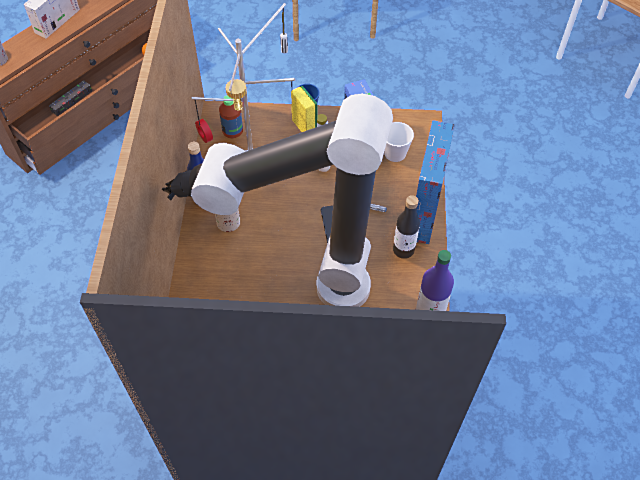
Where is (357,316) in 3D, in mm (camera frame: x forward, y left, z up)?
(1425, -68, -138)

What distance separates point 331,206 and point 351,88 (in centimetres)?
34.8

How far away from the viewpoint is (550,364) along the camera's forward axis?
9.789 ft

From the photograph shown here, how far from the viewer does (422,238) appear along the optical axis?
216.9 centimetres

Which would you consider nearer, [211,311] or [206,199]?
[211,311]

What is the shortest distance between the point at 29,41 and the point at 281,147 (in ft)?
6.487

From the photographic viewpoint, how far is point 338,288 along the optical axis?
199.5 centimetres

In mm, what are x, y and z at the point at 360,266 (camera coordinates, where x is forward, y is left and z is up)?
(1949, -100, -65)

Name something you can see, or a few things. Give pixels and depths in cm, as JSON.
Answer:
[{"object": "box", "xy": [432, 177], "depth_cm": 196.3}, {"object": "cup", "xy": [398, 141], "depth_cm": 236.0}]

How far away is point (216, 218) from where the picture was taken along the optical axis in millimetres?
2170

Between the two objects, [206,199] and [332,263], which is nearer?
[206,199]

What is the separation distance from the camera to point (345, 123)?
153.2 cm

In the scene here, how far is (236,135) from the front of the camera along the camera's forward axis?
238.4 centimetres

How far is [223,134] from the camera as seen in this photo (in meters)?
2.398

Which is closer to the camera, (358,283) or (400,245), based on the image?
(358,283)

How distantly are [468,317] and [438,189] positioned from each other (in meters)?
0.611

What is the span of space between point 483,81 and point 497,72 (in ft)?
0.311

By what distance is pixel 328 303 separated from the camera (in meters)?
2.057
